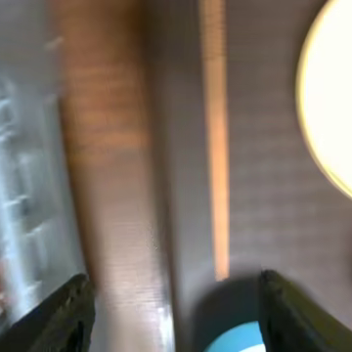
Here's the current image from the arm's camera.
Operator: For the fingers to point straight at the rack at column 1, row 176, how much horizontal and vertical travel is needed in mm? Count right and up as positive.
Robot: (-72, 12)
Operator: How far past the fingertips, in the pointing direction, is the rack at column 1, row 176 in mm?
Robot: 52
